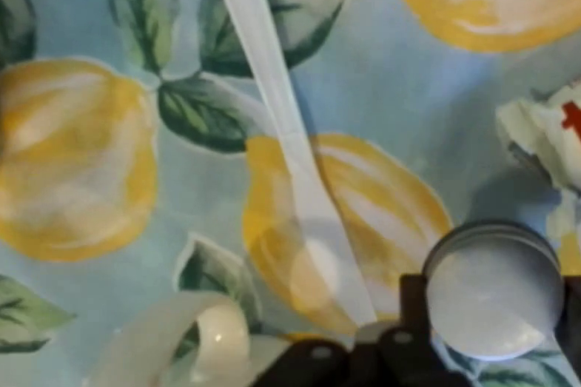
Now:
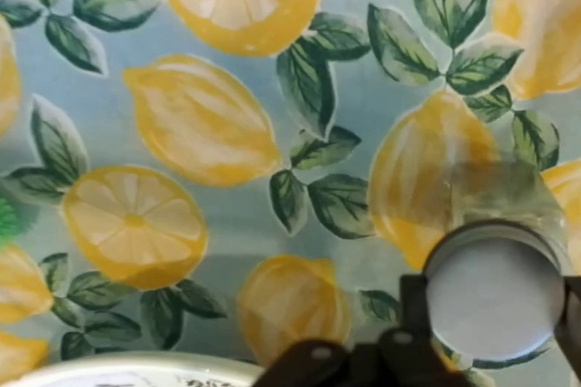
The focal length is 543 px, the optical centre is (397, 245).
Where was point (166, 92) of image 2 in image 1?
out of view
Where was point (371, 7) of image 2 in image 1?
out of view
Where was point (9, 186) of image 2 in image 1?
out of view
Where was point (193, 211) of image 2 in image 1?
out of view
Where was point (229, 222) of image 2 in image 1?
out of view
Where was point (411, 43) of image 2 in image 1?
out of view
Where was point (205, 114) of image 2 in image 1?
out of view
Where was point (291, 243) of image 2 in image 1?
out of view
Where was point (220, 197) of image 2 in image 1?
out of view
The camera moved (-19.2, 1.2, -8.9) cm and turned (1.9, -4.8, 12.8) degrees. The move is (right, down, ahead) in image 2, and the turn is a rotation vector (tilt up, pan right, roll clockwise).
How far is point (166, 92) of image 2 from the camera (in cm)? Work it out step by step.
In image 1: out of view, so can't triangulate
Depth ≈ 27.6 cm
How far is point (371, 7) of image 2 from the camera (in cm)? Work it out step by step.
In image 1: out of view, so can't triangulate
Depth ≈ 25.4 cm
